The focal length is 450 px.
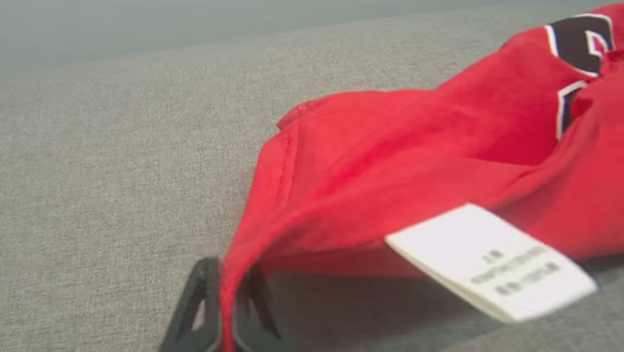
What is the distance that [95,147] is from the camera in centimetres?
24.2

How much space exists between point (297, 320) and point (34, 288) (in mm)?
107

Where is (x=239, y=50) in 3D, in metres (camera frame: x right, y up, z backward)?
(-0.056, 0.095, -0.351)

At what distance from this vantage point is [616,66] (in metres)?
0.218

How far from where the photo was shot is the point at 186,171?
0.725 feet

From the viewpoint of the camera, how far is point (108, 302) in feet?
0.521

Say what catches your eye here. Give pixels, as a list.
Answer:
- care label (491,263)

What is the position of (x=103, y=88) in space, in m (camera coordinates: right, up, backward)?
(-0.146, 0.063, -0.306)

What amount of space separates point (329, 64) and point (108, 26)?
1.467 feet

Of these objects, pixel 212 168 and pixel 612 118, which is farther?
pixel 212 168

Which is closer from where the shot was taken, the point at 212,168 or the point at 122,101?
the point at 212,168

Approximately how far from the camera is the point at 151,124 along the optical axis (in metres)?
0.260

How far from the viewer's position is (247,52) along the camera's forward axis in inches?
13.67

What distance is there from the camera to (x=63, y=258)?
17.5cm

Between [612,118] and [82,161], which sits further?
[82,161]

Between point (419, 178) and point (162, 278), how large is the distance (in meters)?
0.103

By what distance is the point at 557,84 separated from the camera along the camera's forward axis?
0.198 metres

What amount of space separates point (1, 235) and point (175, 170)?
0.087 meters
